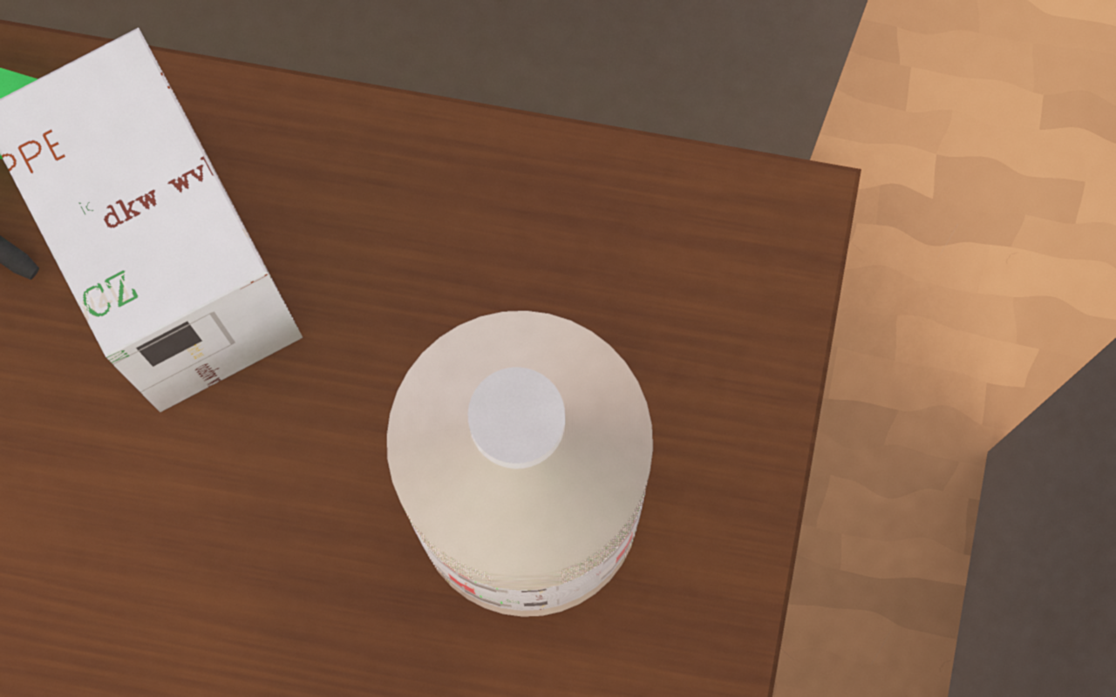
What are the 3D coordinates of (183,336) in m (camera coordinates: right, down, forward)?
(-0.135, -0.004, 1.284)

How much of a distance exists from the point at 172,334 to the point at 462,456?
0.179 m

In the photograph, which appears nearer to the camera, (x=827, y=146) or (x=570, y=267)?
(x=570, y=267)

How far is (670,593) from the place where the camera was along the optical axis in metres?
1.403

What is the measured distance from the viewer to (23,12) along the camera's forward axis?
2.303 metres

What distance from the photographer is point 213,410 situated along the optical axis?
141.3cm

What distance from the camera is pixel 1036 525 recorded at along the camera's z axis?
1.989m

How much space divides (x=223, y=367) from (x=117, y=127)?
6.24 inches

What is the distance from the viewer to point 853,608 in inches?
91.44

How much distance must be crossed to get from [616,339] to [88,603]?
23.3cm

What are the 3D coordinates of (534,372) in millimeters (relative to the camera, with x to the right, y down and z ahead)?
(-7, 7, 1101)

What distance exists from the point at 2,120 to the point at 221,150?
18.0cm

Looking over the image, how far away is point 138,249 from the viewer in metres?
1.251

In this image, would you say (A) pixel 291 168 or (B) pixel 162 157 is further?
(A) pixel 291 168

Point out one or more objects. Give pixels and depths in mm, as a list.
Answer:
- box [141,223]: 1253 mm

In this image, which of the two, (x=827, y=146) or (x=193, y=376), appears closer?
(x=193, y=376)

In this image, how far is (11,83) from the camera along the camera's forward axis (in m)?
1.400

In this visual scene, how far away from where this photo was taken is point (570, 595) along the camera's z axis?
1327 mm
